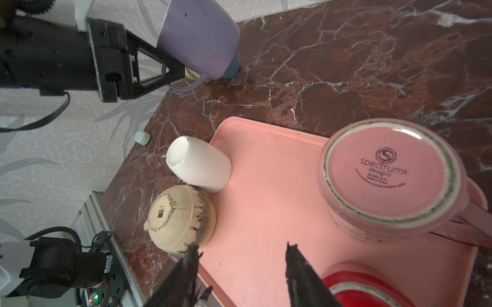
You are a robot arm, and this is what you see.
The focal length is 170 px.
Comparing the pink mug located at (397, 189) with the pink tray located at (270, 205), the object farther away from the gripper's fingertips is the pink tray.
In image coordinates, the gripper lies on the following side of the white cup: right.
the depth move for the pink mug to reach the white cup, relative to the camera, is farther
